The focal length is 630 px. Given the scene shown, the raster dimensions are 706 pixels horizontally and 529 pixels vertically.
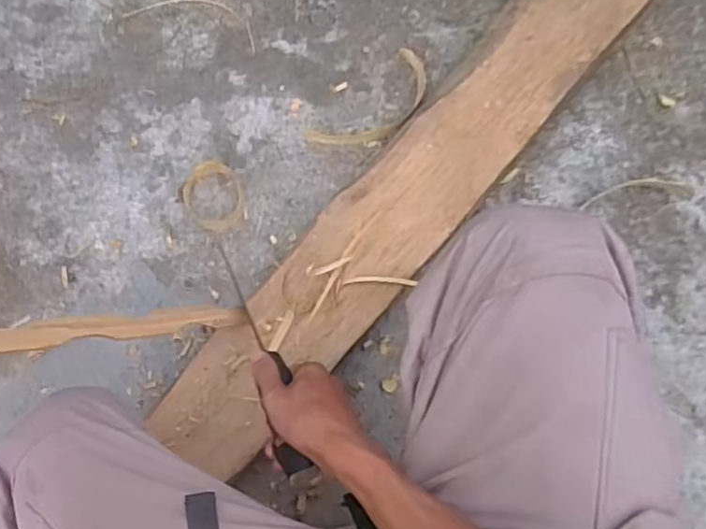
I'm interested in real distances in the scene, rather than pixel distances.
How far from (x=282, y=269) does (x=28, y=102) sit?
1.334 ft

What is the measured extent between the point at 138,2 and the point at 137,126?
0.162 m

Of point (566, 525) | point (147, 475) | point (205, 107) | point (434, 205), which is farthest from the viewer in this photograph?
point (205, 107)

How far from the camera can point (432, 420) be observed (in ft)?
1.510

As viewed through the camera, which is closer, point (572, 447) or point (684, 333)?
point (572, 447)

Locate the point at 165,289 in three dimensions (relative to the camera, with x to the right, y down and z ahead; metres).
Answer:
(-0.225, 0.029, 0.720)

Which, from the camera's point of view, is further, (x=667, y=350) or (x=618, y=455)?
(x=667, y=350)

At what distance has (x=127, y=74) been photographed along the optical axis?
77.8cm

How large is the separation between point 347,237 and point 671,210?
13.71 inches

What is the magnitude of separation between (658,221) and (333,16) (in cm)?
43.1

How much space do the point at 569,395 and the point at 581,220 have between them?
0.408ft

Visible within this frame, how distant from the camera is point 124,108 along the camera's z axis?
0.768 metres

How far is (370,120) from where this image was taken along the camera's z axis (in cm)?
77.7

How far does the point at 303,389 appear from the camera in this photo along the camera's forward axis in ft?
1.688

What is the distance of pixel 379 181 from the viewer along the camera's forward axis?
703 millimetres

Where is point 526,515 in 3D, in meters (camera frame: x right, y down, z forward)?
(0.107, 0.161, 0.409)

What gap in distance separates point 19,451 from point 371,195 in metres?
0.436

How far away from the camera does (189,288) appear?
28.40 inches

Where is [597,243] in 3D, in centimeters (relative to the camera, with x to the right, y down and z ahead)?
(15.6, -1.0, 46.5)

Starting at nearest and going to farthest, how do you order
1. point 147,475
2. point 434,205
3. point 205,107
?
point 147,475 < point 434,205 < point 205,107

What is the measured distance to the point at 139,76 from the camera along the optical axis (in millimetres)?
777

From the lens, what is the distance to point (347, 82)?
31.02 inches

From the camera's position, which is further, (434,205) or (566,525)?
(434,205)
